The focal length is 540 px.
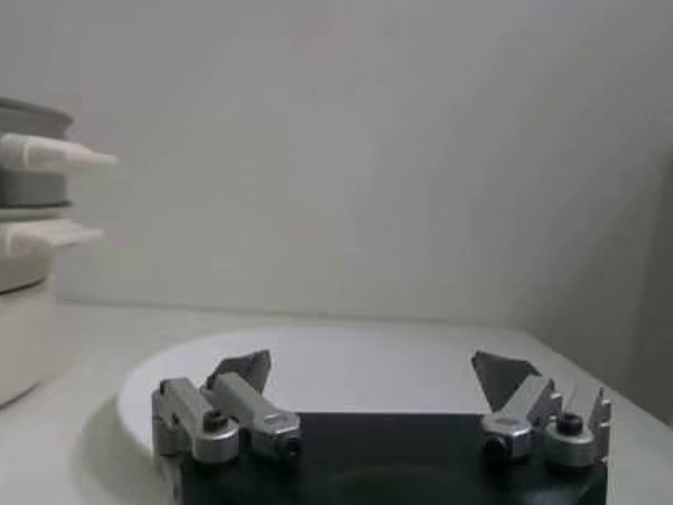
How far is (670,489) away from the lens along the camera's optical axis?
35.6 cm

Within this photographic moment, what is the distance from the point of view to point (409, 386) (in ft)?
1.625

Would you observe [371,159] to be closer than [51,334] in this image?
No

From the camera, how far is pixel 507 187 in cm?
74.2

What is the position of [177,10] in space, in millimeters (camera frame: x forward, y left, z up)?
(677, 204, 309)

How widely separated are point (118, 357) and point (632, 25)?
77.9 centimetres

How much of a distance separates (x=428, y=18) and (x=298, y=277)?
15.29 inches

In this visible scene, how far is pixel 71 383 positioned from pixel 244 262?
30.1 centimetres

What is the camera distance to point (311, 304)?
746 millimetres

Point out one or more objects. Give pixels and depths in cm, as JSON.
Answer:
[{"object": "plate", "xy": [343, 361], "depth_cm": 53.8}]

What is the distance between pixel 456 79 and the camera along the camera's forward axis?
28.11 inches

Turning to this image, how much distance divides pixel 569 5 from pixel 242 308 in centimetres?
60.9

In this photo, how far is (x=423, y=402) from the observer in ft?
1.524

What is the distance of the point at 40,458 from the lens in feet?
1.134

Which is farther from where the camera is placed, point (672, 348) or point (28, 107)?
point (672, 348)

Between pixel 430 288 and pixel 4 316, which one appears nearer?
pixel 4 316

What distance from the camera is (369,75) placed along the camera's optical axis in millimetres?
705

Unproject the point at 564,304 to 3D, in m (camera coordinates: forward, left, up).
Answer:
(0.774, -0.333, -0.076)
